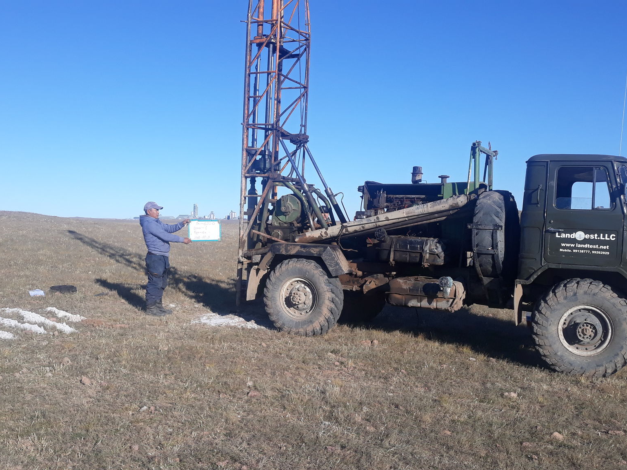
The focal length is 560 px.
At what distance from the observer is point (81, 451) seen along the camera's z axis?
4.14 meters

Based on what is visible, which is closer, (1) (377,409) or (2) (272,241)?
(1) (377,409)

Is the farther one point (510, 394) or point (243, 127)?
point (243, 127)

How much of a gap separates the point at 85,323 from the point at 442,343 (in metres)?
5.36

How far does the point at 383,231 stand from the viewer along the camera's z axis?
8.40 m

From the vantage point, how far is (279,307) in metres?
8.64

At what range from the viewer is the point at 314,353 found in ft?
24.1

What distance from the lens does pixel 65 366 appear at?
6.11 meters

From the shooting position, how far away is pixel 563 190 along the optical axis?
7.28 metres

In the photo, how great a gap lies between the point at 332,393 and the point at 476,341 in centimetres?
355

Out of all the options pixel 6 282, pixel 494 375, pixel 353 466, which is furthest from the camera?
pixel 6 282

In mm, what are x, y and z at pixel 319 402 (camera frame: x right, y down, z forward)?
(51, 1619, 5412)

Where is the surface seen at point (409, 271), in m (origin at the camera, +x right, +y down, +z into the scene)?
(1.46, 0.55, 8.65)

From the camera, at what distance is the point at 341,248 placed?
892cm

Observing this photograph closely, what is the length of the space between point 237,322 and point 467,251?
3.88 m

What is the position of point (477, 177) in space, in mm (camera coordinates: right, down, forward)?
(2656, -931, 9217)

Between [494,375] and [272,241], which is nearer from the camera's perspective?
[494,375]

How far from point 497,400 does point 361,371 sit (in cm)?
159

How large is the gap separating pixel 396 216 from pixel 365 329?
6.52ft

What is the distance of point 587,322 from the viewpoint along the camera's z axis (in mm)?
6813

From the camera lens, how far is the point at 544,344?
22.4 feet

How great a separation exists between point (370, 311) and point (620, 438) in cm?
522

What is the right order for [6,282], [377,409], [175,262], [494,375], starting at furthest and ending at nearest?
[175,262] → [6,282] → [494,375] → [377,409]
